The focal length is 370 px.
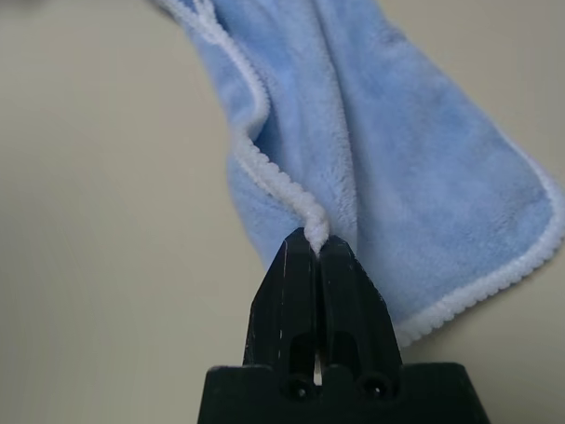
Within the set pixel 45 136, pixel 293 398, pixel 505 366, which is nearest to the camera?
pixel 293 398

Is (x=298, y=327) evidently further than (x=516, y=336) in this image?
No

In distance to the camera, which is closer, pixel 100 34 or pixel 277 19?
pixel 277 19

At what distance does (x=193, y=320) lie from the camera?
18.2 cm

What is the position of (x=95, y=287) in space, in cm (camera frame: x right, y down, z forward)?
(-10.0, 4.0, 19.5)

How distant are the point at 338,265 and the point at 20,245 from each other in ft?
0.658

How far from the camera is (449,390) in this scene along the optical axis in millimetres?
64

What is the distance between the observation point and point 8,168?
237 mm

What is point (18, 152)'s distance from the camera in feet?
0.796

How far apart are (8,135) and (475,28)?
0.321 meters

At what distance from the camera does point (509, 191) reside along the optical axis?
0.553ft

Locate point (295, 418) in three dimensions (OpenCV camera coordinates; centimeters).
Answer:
(0.2, 3.4, 6.0)

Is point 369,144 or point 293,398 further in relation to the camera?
point 369,144

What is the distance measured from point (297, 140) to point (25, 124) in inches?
8.04

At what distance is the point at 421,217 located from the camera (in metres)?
0.169

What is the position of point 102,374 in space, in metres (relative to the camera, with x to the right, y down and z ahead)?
(-0.086, 0.078, 0.174)

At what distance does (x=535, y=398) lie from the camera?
0.154 metres

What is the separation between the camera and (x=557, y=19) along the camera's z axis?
0.240 metres

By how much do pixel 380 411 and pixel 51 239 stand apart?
0.212 m

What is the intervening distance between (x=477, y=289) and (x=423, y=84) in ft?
0.342

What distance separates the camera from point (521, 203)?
16.6cm

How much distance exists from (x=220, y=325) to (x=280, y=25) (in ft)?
0.530

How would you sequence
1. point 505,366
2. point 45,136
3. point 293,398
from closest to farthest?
point 293,398
point 505,366
point 45,136
